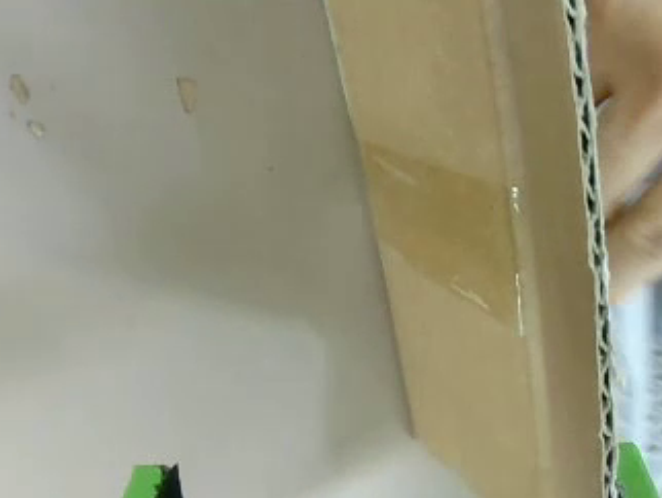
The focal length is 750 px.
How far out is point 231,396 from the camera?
294 millimetres

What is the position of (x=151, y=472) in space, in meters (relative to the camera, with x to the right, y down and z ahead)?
(-0.033, 0.041, 0.131)

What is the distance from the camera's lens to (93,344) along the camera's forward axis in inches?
10.30

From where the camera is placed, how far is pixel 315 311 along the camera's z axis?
0.989 ft

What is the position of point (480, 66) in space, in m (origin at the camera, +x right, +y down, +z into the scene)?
(0.040, -0.049, 0.193)

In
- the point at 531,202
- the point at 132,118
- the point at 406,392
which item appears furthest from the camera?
the point at 406,392

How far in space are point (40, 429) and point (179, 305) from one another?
0.235 feet

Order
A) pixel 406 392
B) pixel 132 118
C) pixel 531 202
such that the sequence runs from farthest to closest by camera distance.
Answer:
pixel 406 392 > pixel 132 118 > pixel 531 202

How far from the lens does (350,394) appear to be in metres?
0.320

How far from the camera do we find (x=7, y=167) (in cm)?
23.2

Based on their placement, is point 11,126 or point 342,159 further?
point 342,159

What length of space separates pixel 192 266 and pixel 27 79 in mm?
91

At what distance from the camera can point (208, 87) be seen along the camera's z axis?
0.844 feet

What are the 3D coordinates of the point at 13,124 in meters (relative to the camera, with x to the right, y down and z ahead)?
(-0.105, -0.041, 0.229)

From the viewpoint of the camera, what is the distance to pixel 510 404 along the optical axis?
0.245 meters

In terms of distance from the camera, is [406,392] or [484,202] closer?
[484,202]

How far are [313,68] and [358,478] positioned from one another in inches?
7.31

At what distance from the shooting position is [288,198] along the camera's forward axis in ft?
0.929

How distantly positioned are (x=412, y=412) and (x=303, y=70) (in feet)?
0.537

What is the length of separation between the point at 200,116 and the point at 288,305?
84mm

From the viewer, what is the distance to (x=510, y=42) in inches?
7.00
